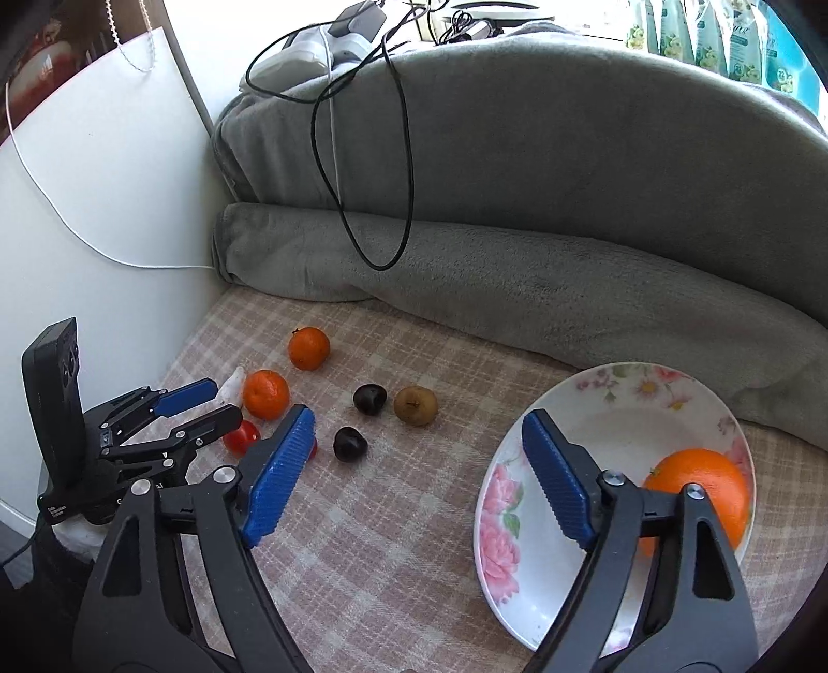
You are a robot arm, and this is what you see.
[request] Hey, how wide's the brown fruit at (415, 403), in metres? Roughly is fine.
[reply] Approx. 0.03m
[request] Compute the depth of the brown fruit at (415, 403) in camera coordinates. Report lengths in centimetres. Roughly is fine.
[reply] Approx. 19cm
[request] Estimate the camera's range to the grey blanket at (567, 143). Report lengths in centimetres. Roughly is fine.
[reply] Approx. 15cm
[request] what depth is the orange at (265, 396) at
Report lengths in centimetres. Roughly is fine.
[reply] Approx. 22cm
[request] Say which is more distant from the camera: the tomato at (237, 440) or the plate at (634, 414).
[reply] The tomato
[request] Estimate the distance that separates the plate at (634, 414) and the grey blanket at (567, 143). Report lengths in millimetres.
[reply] Approx. 167mm
